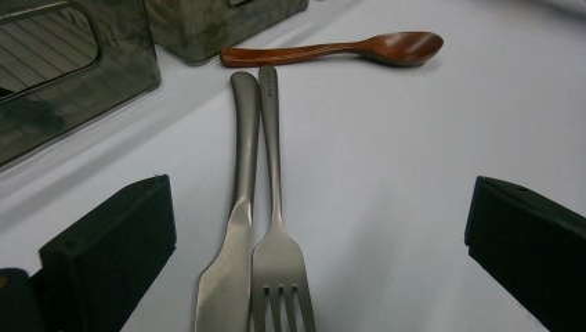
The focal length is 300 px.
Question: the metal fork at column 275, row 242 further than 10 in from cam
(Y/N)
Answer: N.

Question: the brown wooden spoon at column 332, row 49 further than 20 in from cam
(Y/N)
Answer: N.

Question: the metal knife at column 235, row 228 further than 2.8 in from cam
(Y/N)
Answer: Y.

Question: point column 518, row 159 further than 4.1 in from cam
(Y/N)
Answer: Y.

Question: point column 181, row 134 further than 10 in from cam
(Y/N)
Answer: N.

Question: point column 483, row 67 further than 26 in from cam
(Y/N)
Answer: N.

